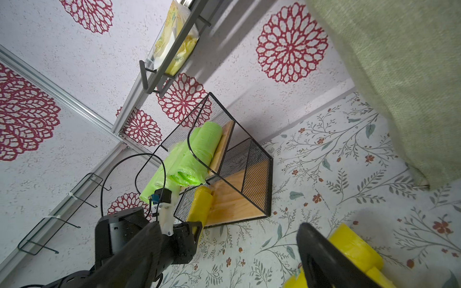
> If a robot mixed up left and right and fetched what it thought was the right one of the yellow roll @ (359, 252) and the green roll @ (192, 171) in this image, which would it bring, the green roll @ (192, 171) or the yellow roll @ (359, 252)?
the green roll
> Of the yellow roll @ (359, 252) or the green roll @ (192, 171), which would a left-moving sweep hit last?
the green roll
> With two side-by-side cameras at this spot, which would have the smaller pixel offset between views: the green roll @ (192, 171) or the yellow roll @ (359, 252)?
the green roll
